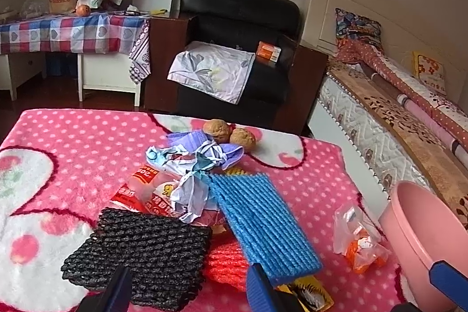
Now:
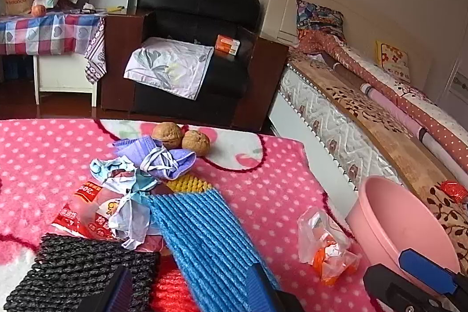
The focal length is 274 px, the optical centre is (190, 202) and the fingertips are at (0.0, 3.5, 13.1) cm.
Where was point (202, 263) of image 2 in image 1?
[254, 231]
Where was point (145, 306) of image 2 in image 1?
[198, 272]
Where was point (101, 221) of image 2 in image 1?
[157, 200]
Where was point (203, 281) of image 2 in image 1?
[255, 244]
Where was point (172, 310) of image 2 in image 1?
[223, 276]
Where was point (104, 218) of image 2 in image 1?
[160, 198]
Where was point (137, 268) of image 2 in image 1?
[192, 239]
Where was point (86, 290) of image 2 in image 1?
[144, 256]
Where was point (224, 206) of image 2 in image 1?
[272, 188]
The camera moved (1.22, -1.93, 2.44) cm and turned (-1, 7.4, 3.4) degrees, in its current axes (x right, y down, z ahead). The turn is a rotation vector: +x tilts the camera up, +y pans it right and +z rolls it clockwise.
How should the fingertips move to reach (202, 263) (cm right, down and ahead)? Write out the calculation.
Match in image 1: (254, 231)
Lens distortion: small
With the camera's turn undone = (254, 231) rotated by (1, -7.4, -3.4) degrees = (219, 223)
Shift in y = 223 − 263 = -40 px
Pixels from centre = 223 − 202 = 21 px
Depth = (focal length × move down − pixels from centre × move ahead) / shift = (274 × (-1.93) − 21 × 2.44) / (-40) = (-528.82 − 51.24) / (-40) = -580.06 / (-40) = 14.5 cm
Right of the camera = (x − centre x) × depth / focal length = (202 − 190) × 14.5 / 274 = 0.6 cm
Down from the camera = (y − centre y) × depth / focal length = (263 − 202) × 14.5 / 274 = 3.2 cm
Offset = (right, down, depth) − fingertips = (0.6, 3.2, 14.5) − (0.0, 3.5, 13.1) = (0.6, -0.3, 1.4) cm
Between the fingers? maybe
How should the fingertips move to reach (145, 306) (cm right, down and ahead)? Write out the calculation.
Match in image 1: (198, 272)
Lens distortion: too large to triangulate
Depth ≈ 15.6 cm
Right of the camera ≈ -2.8 cm
Down from the camera ≈ 6.3 cm
Offset = (right, down, depth) − fingertips = (-2.8, 6.3, 15.6) − (0.0, 3.5, 13.1) = (-2.8, 2.8, 2.5) cm
Between the fingers? no
